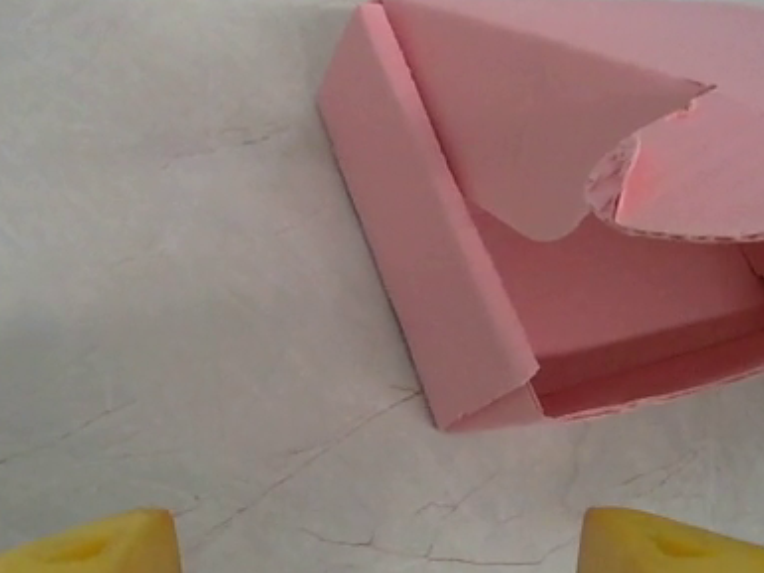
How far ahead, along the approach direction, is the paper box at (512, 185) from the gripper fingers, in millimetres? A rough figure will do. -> Approx. 79 millimeters.
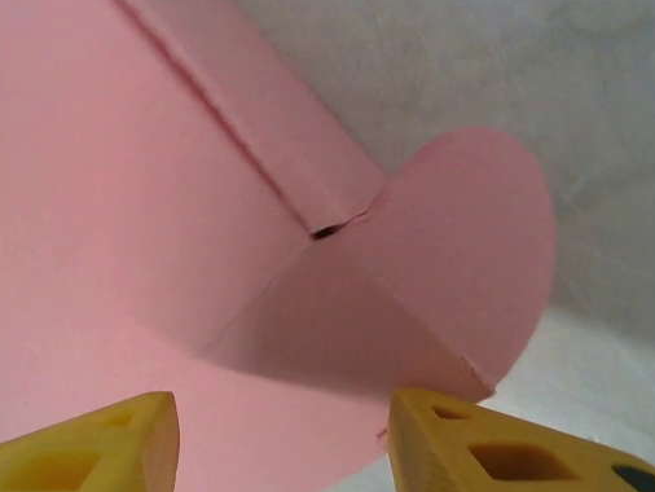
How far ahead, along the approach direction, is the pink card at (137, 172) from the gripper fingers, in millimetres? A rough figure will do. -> Approx. 36 millimeters.
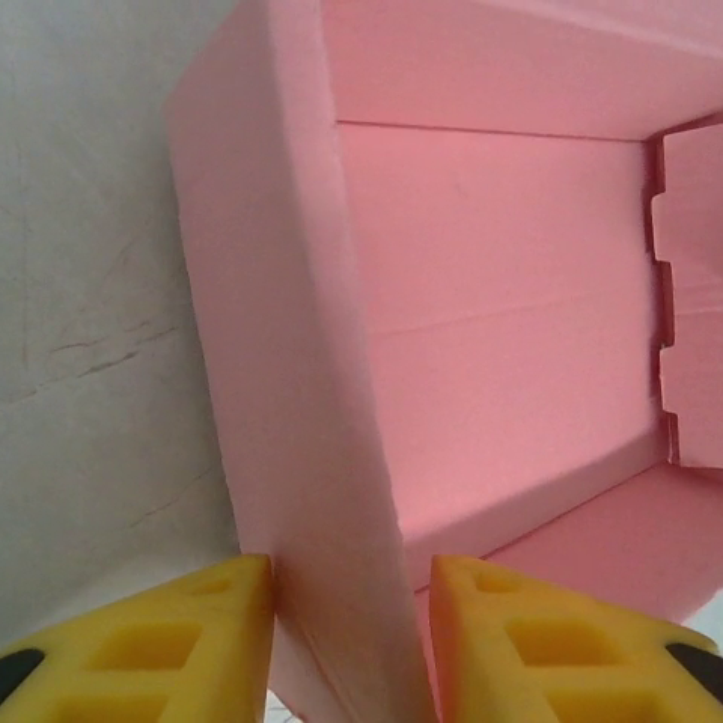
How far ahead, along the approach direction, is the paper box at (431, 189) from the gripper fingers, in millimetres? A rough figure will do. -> Approx. 66 millimeters.
